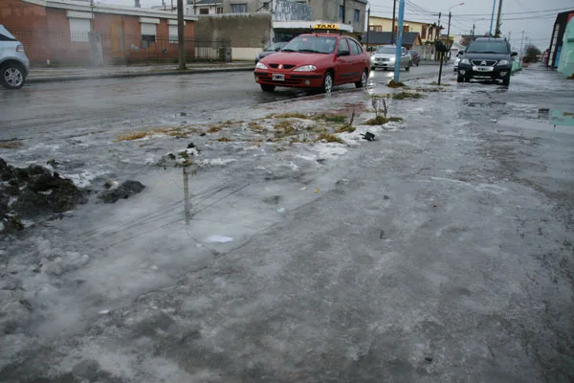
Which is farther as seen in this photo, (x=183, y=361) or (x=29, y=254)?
(x=29, y=254)

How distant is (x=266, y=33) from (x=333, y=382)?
46.0m

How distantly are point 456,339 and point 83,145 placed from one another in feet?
17.1

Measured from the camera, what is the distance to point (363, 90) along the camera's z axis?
14.5 m

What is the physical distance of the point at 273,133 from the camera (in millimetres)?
6898

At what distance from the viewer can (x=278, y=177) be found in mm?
4742

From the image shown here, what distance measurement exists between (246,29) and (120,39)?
1510 cm

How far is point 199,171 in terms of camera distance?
4.89 metres

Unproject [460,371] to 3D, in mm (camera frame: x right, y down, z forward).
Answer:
(752, 781, 2006)

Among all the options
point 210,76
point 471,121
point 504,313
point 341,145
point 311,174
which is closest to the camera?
point 504,313

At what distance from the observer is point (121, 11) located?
1336 inches

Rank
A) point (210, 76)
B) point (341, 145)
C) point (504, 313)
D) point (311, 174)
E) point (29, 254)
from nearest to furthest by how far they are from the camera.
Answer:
1. point (504, 313)
2. point (29, 254)
3. point (311, 174)
4. point (341, 145)
5. point (210, 76)

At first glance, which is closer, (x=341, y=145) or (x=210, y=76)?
(x=341, y=145)

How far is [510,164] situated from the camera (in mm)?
5574

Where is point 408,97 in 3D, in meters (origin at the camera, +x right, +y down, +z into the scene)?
(3.30, -2.57, 12.63)

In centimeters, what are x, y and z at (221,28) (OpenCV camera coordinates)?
(-658, -1639, 4653)

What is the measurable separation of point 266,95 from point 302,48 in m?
1.81

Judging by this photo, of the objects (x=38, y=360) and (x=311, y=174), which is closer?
(x=38, y=360)

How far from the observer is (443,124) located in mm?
8328

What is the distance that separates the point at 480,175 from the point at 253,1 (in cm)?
5007

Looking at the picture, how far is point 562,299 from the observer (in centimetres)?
261

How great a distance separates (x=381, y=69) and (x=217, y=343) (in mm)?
30750

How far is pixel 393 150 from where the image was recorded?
601cm
